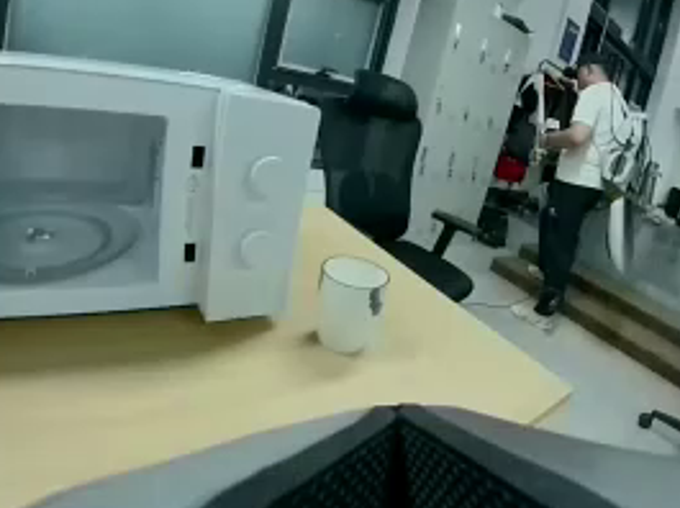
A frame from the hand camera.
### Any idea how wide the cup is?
Somewhere near 7 centimeters.

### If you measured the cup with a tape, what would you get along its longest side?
11 centimeters.

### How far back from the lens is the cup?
It's about 39 centimeters away.

